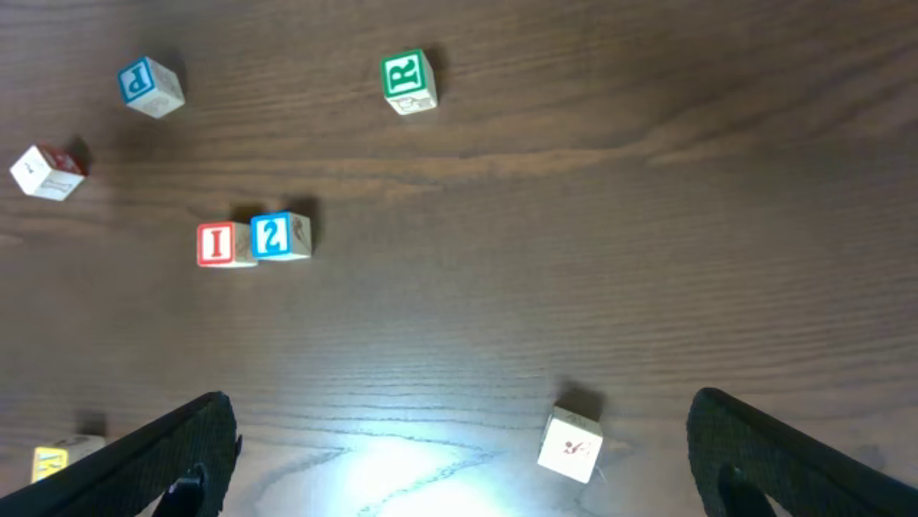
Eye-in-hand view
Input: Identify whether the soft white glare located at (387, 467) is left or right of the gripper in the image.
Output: Left.
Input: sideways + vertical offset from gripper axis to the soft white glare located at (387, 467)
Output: Left: 0.048 m, then down: 0.197 m.
